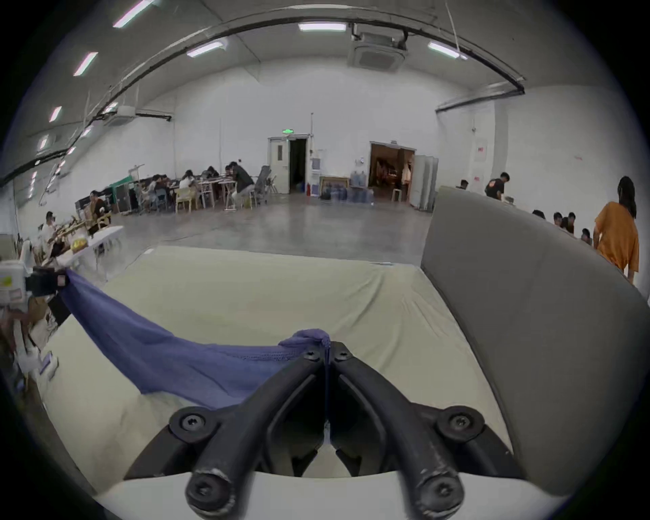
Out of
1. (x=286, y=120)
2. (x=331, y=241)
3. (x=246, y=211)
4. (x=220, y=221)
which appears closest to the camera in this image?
(x=331, y=241)

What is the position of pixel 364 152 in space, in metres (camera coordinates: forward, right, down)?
(5.736, 1.316, -3.610)

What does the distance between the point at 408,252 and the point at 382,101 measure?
5.663m

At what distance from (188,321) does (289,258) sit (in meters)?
0.664

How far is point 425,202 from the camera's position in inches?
213.39

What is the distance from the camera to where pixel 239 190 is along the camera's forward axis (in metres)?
4.052

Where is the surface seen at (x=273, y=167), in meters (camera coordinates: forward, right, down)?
(6.126, -1.824, -3.249)

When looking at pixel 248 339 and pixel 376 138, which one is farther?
pixel 376 138

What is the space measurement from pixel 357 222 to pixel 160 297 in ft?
11.918

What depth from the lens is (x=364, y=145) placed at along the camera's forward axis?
5626 mm

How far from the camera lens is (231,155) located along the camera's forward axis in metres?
5.802

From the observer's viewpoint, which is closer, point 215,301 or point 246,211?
point 215,301

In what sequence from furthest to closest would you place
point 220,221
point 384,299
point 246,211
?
point 246,211 > point 220,221 > point 384,299

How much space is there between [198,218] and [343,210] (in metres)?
3.521

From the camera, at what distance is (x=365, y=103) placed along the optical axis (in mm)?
4905

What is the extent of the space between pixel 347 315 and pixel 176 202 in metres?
5.567

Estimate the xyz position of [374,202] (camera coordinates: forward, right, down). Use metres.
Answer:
(5.996, 1.616, -1.871)

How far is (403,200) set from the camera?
6808 millimetres

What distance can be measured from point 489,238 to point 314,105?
681.7cm

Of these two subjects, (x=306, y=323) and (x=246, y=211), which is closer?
(x=306, y=323)

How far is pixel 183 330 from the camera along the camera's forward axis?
56.1 centimetres

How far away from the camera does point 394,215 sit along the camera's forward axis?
15.768 ft

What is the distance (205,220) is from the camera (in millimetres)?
3561
